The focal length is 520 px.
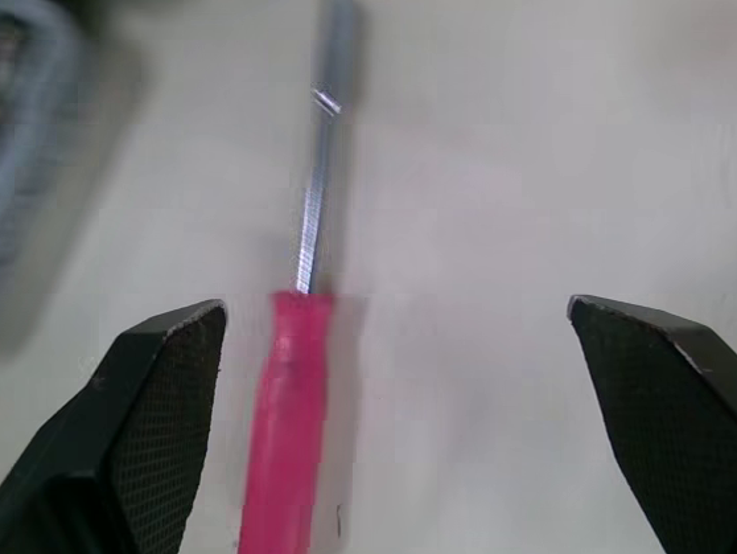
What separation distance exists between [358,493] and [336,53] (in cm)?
13.4

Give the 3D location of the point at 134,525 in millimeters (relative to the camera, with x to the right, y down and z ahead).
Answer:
(-28, 29, 60)

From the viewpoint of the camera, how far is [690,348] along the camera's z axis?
0.07m

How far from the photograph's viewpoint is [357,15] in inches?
5.96

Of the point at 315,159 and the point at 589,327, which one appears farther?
the point at 315,159

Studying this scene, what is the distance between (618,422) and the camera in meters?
0.09

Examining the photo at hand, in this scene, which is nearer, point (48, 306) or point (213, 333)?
point (213, 333)

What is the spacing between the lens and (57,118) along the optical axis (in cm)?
14.9

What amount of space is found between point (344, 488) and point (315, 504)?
11 millimetres

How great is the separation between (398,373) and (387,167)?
2.43 inches

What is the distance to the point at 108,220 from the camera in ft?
0.52

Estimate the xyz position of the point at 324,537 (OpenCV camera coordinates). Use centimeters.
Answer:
(-1.4, 8.3, 16.3)

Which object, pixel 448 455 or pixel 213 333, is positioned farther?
pixel 448 455

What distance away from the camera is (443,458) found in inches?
6.15

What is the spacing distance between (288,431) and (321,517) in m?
0.04

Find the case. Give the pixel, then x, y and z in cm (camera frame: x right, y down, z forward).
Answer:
(0,132), at (-10.7, -4.2, 14.6)

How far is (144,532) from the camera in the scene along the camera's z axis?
62mm

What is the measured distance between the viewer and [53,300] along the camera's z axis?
0.16 metres
